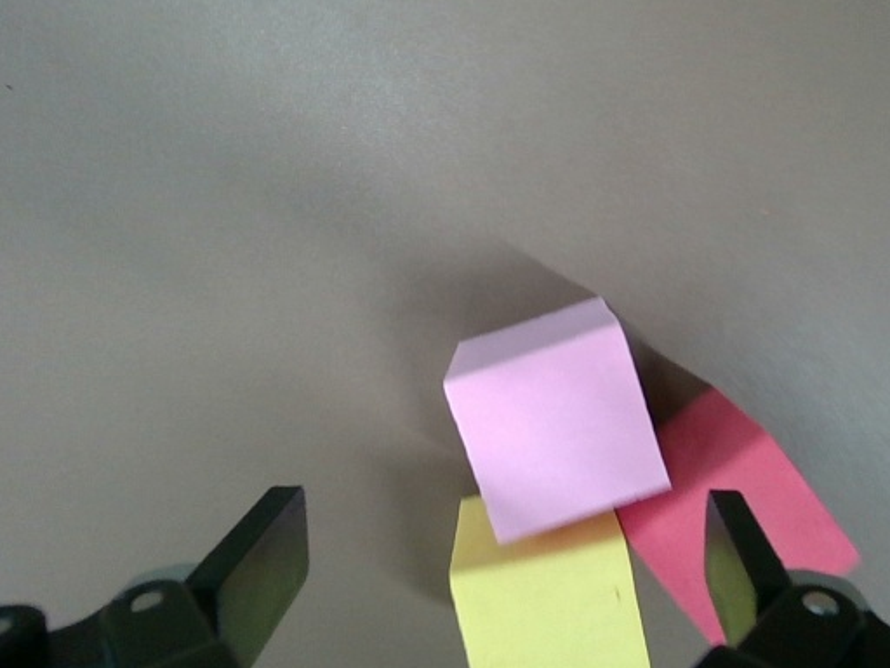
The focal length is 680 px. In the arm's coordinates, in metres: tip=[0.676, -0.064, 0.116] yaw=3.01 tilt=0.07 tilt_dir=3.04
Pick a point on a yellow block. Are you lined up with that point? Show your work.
Yellow block: pixel (548, 607)
Going straight down, the gripper lands at: (505, 443)
Offset right in the picture ≈ 0.014 m
Offset up in the picture ≈ -0.059 m
Picture right, in the arm's axes = (cos(yaw), sin(yaw)) = (cos(3.01), sin(3.01)) = (-0.991, 0.131)
Picture up, in the arm's axes = (-sin(yaw), cos(yaw)) = (-0.131, -0.991)
Move = offset right × picture right + offset up × picture up = 0.014 × (-0.991, 0.131) + (-0.059) × (-0.131, -0.991) = (-0.006, 0.060) m
Target = tip + move = (0.676, -0.064) + (-0.006, 0.060) = (0.670, -0.004) m
Length of the move = √((-0.006)² + 0.060²) = 0.060 m
Lined up (within 0.02 m)? 0.060 ≥ 0.02, so no
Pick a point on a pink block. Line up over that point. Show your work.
Pink block: pixel (548, 407)
Going straight down, the gripper lands at: (505, 443)
Offset right in the picture ≈ 0.015 m
Offset up in the picture ≈ 0.012 m
Picture right, in the arm's axes = (cos(yaw), sin(yaw)) = (cos(3.01), sin(3.01)) = (-0.991, 0.131)
Picture up, in the arm's axes = (-sin(yaw), cos(yaw)) = (-0.131, -0.991)
Move = offset right × picture right + offset up × picture up = 0.015 × (-0.991, 0.131) + 0.012 × (-0.131, -0.991) = (-0.016, -0.010) m
Target = tip + move = (0.676, -0.064) + (-0.016, -0.010) = (0.660, -0.074) m
Length of the move = √((-0.016)² + (-0.010)²) = 0.019 m
Lined up before moving (within 0.02 m)? 0.019 < 0.02, so yes
